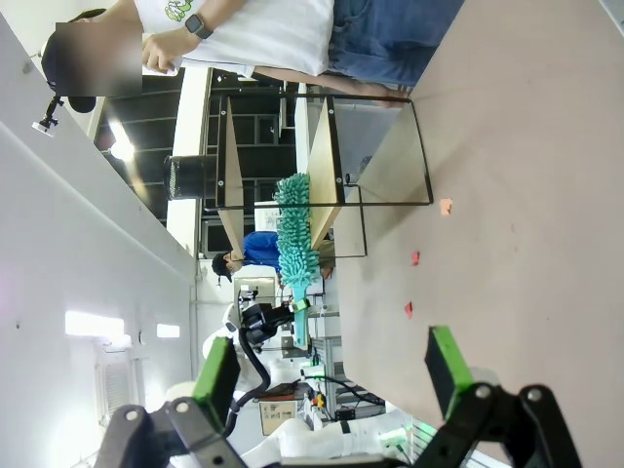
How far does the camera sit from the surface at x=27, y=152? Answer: 161.9cm
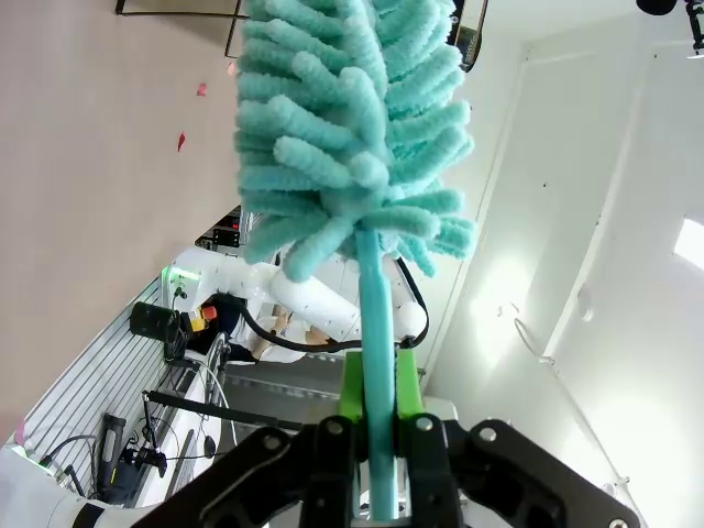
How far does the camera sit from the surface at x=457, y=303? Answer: 416.9cm
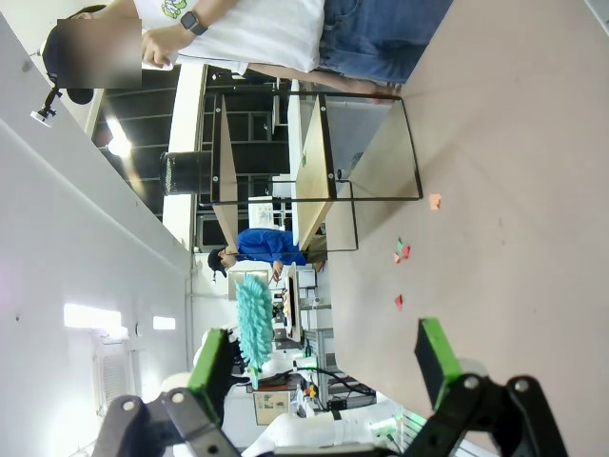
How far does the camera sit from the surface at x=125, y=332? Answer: 302.3cm
